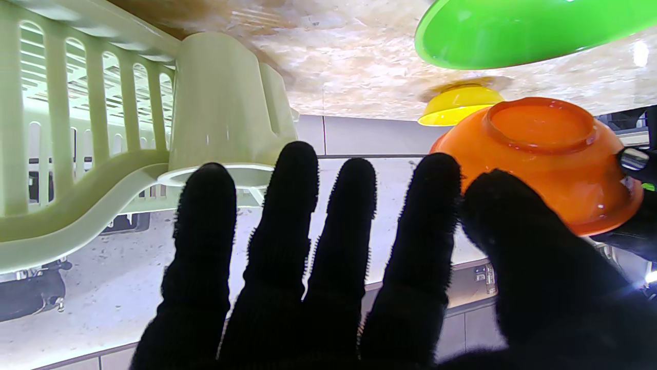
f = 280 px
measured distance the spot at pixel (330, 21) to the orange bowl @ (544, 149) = 0.224 metres
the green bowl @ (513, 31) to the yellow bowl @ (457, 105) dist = 0.222 metres
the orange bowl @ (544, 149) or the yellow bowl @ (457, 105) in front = the orange bowl
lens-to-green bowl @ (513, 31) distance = 0.253 metres
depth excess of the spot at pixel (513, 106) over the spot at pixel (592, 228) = 0.054 metres
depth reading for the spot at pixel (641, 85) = 0.512 metres
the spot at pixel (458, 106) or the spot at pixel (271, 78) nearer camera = the spot at pixel (271, 78)
